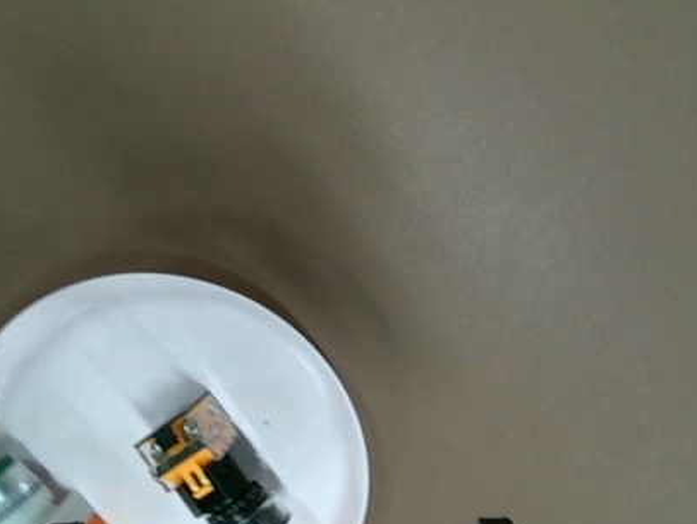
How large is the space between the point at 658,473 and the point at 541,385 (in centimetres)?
7.1

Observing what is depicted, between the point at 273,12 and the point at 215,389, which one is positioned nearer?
the point at 273,12

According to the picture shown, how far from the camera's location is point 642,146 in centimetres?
27.9

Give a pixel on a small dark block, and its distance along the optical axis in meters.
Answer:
(213, 478), 0.266 meters

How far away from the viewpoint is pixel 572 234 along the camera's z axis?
285 millimetres

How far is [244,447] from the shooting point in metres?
0.299

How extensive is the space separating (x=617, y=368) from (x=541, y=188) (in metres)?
0.088

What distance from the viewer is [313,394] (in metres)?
0.293

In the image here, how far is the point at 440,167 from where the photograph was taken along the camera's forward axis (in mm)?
280

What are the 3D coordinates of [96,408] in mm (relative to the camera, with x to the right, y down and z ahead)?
(-115, 67, 297)

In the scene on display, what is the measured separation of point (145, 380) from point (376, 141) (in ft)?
0.481

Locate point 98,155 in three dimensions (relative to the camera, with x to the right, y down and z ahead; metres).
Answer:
(-0.106, -0.045, 0.279)

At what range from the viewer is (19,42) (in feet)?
0.887

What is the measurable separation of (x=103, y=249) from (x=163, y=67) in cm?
8.2

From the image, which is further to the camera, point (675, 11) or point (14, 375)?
point (14, 375)

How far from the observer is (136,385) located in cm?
29.5

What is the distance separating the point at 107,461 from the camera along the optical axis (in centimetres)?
30.2
